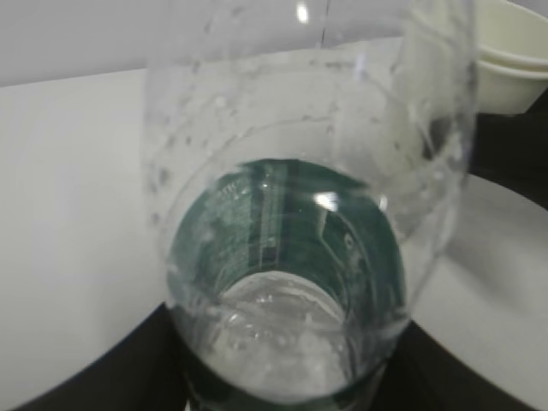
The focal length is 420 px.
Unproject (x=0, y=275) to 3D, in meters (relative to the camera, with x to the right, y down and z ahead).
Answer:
(-0.132, 0.040, 0.205)

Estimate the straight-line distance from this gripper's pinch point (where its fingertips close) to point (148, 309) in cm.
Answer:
10.0

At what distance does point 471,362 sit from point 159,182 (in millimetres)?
197

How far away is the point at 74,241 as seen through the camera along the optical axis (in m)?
0.227

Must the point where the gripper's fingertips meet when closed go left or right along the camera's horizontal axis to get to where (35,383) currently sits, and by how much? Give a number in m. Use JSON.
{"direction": "left", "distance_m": 0.095}

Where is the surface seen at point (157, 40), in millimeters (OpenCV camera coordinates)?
(-109, -141, 397)

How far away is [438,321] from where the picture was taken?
0.673ft

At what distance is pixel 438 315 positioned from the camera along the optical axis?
20.8 centimetres

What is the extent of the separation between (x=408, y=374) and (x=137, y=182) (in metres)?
0.226

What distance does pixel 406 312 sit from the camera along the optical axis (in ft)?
0.680

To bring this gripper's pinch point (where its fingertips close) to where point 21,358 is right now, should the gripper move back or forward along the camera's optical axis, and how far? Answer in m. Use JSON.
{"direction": "forward", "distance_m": 0.052}

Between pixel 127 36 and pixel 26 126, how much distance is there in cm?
12.4

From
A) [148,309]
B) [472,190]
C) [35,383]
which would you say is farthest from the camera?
[472,190]

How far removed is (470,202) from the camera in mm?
285

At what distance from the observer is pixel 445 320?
0.206 metres

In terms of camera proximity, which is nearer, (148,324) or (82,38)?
(148,324)

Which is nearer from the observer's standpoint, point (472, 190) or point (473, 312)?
point (473, 312)

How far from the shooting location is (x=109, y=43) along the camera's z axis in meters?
0.374

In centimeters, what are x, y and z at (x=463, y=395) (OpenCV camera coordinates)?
(3.1, 3.3, 7.0)

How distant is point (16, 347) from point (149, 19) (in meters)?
0.300

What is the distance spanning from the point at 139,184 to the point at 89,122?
0.301 ft

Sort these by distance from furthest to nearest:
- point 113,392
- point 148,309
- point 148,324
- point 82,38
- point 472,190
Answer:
point 82,38 → point 472,190 → point 148,309 → point 148,324 → point 113,392

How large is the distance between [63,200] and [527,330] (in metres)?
0.258

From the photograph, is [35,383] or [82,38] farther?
[82,38]

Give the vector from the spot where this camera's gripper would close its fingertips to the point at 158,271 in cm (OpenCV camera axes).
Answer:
(-6.1, 0.9, 9.5)

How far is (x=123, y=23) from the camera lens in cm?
37.1

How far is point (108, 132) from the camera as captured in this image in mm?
315
